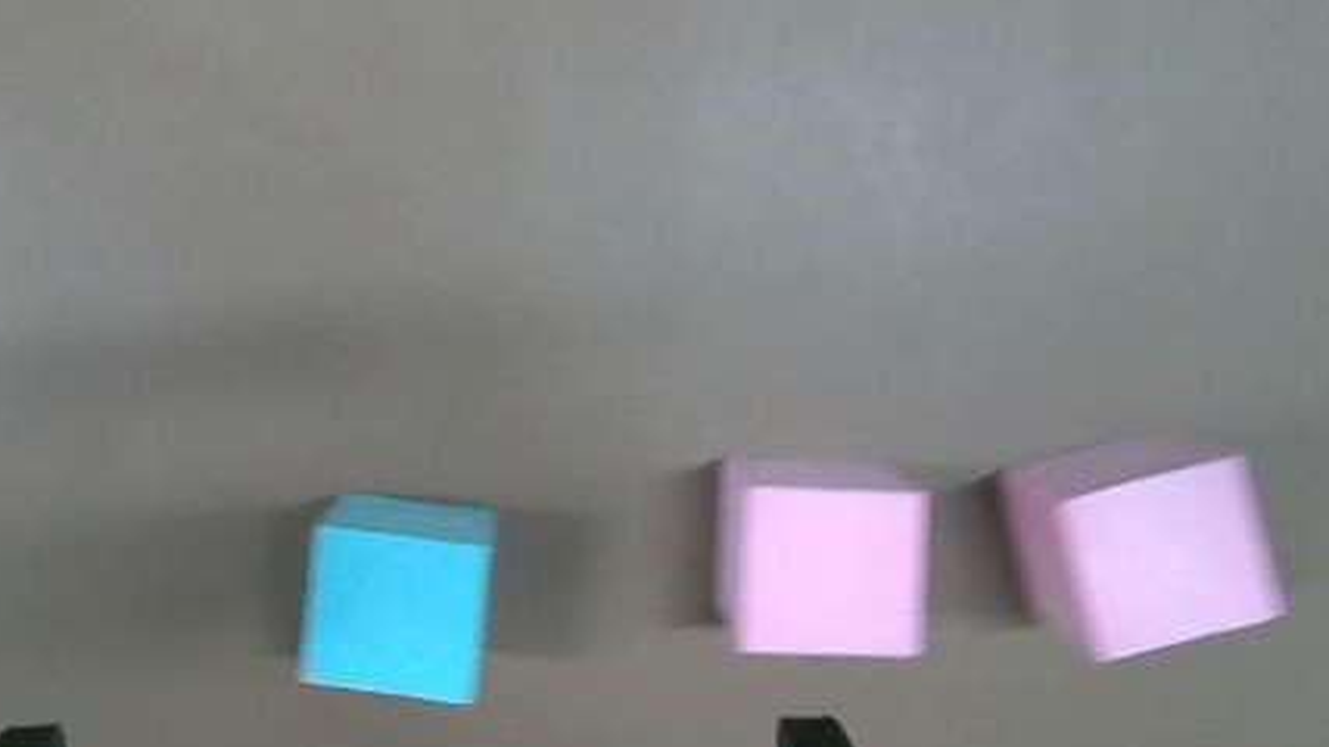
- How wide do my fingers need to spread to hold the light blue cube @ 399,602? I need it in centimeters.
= 6.6
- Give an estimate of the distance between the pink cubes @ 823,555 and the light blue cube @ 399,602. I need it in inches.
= 5.9
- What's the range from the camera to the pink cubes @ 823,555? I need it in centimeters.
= 42.1
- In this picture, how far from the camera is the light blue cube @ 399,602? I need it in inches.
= 16.8
